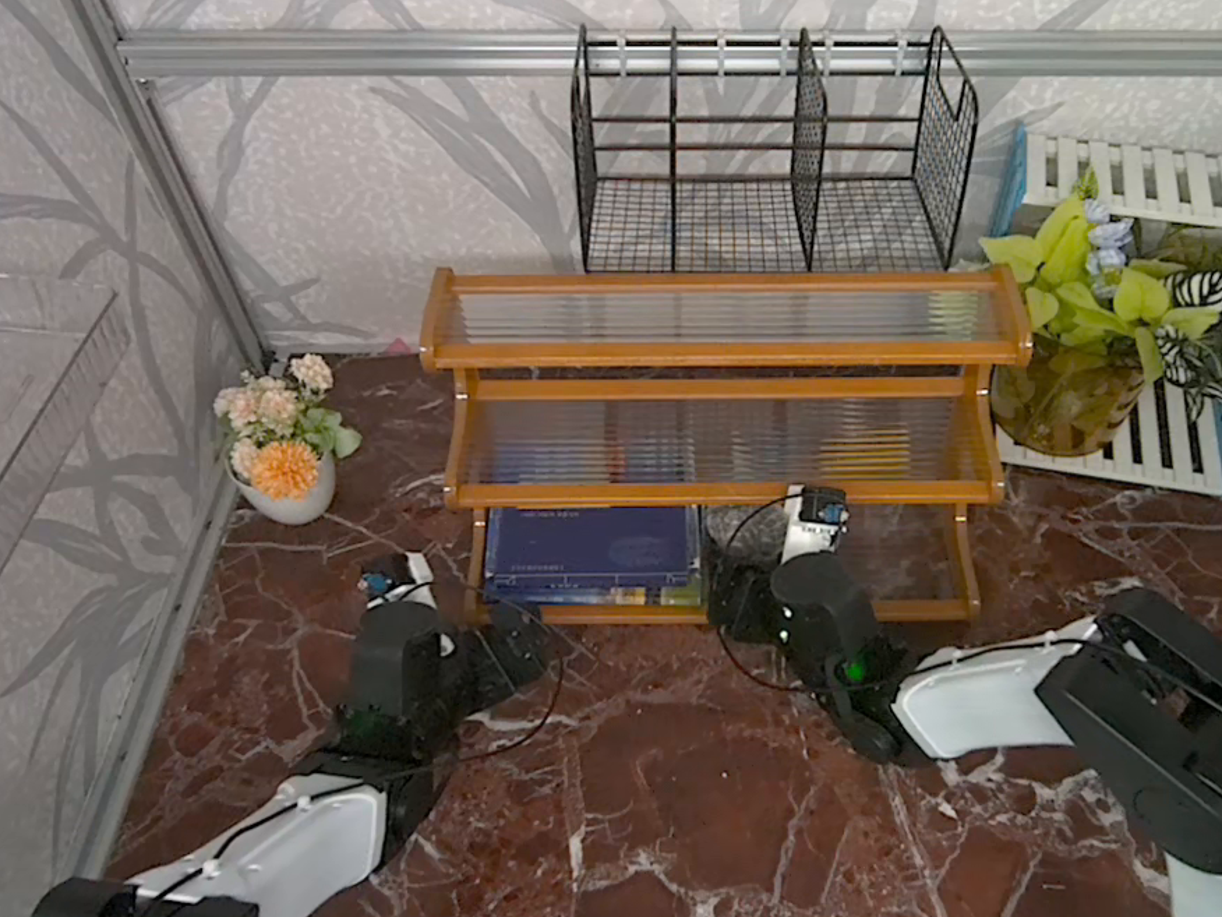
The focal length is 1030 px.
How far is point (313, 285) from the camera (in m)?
1.200
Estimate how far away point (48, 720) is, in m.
0.896
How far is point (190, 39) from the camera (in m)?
0.948
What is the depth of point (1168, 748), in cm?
51.6
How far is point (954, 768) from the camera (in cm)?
90.7
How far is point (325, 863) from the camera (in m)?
0.575
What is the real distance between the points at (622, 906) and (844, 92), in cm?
77.5
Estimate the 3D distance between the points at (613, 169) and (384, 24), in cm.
26.0
